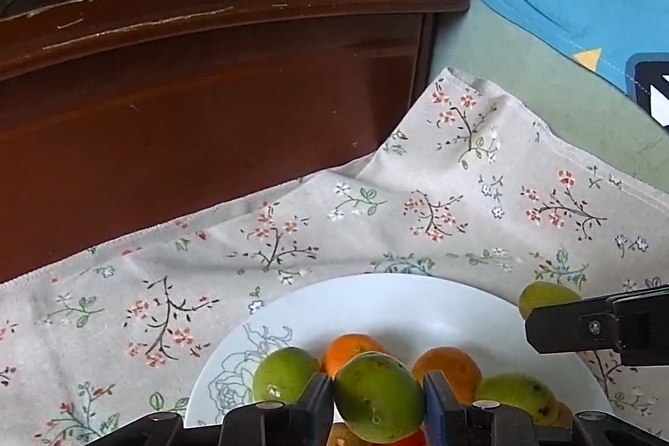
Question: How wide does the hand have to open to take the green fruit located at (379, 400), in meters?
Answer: about 0.025 m

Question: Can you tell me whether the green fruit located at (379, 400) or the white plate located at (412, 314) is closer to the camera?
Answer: the green fruit

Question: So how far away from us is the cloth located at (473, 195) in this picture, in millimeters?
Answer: about 366 mm

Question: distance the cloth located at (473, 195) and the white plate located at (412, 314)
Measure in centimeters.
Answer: about 13.5 cm

